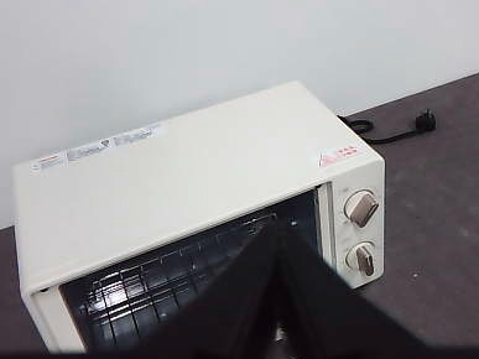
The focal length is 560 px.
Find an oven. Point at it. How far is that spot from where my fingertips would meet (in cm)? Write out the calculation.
Where the fingertips would meet: at (281, 263), depth ≈ 12.3 cm
Oven: at (181, 177), depth ≈ 57.7 cm
Ahead = object depth - fingertip depth = 57.7 - 12.3 = 45.4 cm
Right of the fingertips ≈ -9.9 cm
Down from the fingertips ≈ 2.1 cm
Straight-line distance = sqrt(ahead^2 + right^2 + down^2) = sqrt(45.4^2 + (-9.9)^2 + 2.1^2) = 46.5 cm
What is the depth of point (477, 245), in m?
0.735
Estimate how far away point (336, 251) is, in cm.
61.5
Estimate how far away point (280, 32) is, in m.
0.896
